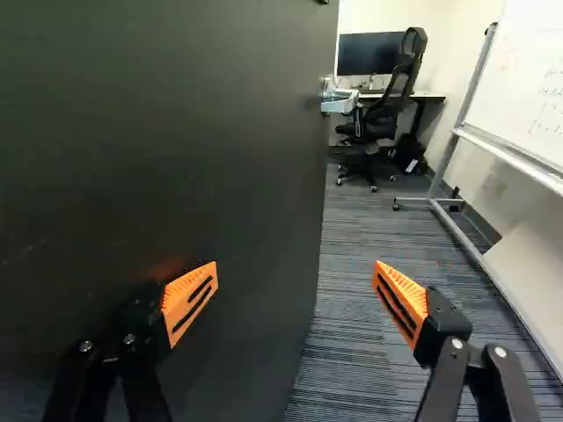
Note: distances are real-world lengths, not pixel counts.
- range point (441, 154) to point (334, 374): 2.26 m
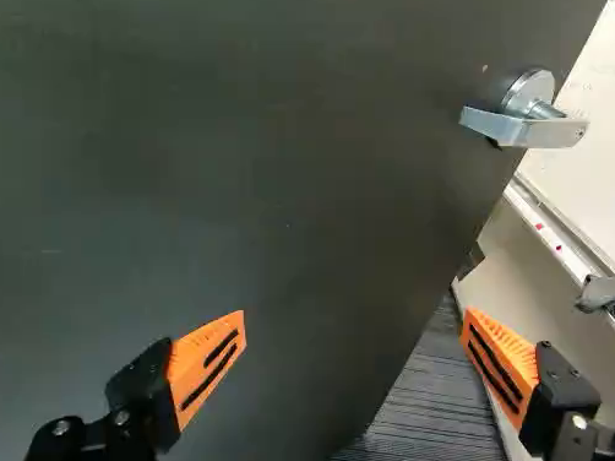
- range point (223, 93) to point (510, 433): 1.25 m
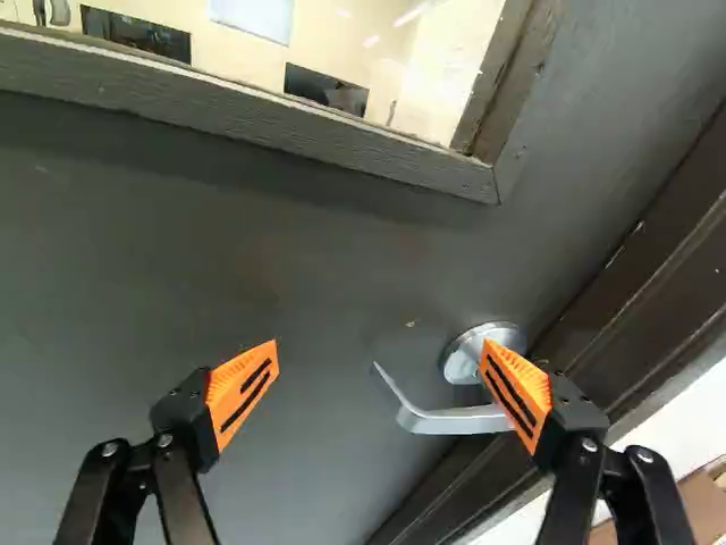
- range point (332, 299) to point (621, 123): 0.22 m
